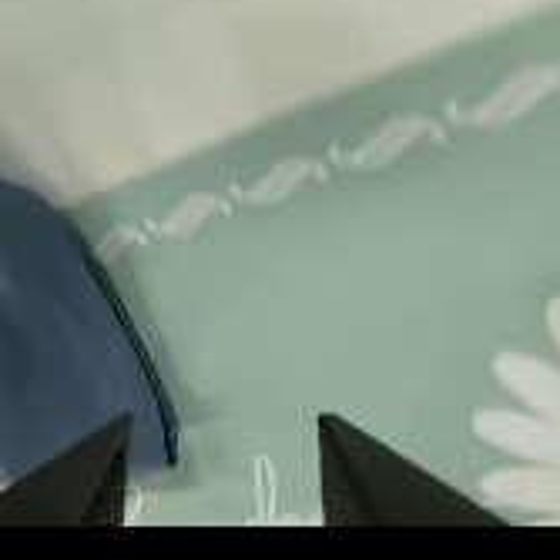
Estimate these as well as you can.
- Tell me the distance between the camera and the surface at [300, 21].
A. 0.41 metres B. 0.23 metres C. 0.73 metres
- B
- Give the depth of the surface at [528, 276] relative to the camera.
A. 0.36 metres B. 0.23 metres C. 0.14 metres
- B
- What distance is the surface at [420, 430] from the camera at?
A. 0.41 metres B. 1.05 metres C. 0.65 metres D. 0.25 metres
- D
